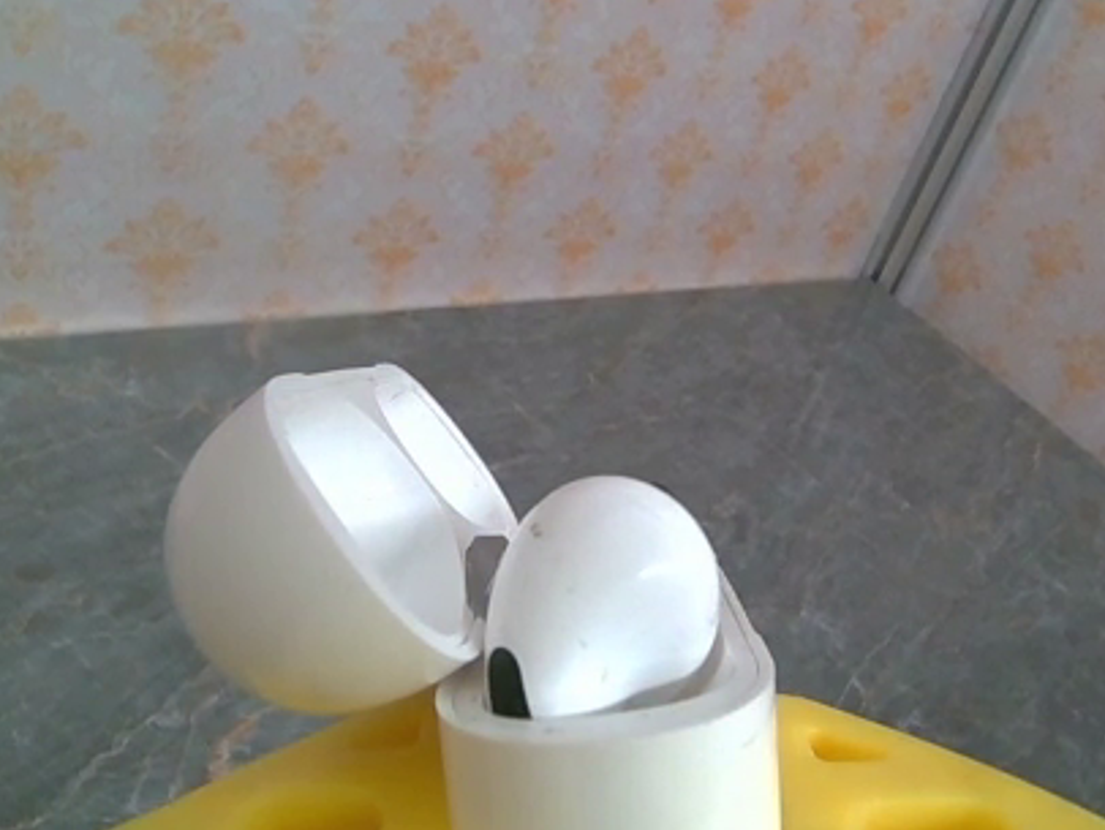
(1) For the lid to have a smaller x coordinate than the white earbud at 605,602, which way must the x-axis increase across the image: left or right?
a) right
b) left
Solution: a
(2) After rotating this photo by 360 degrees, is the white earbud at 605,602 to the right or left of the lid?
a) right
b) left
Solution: a
